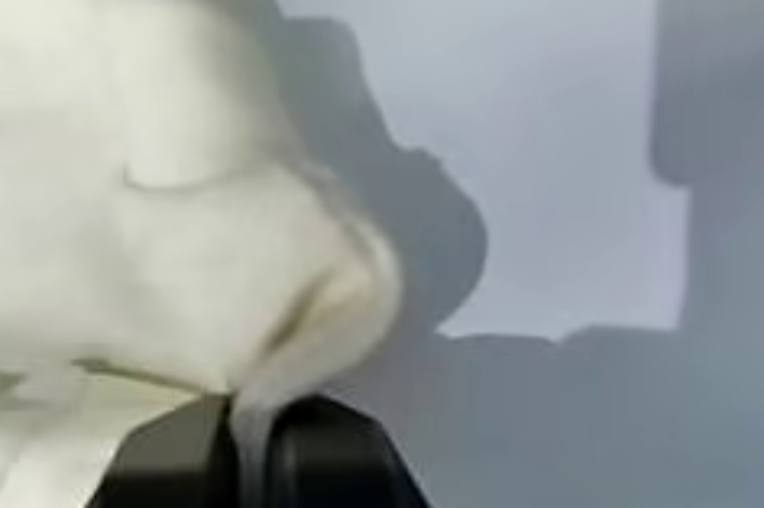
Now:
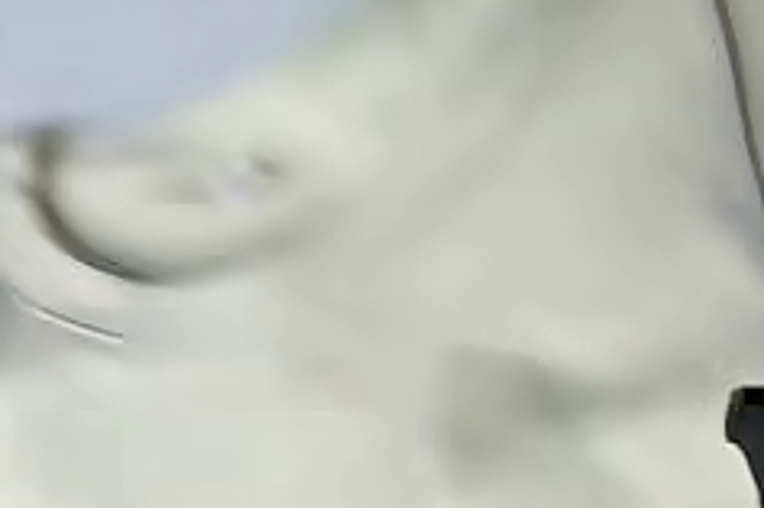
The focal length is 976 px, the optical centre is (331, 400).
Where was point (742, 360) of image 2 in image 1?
out of view
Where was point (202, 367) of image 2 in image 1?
out of view
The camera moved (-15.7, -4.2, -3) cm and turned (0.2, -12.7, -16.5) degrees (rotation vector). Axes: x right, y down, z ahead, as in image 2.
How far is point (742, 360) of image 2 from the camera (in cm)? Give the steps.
In image 1: out of view, so can't triangulate
Depth: about 20.8 cm
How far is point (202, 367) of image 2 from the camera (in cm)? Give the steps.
In image 1: out of view, so can't triangulate
Depth: about 28.7 cm
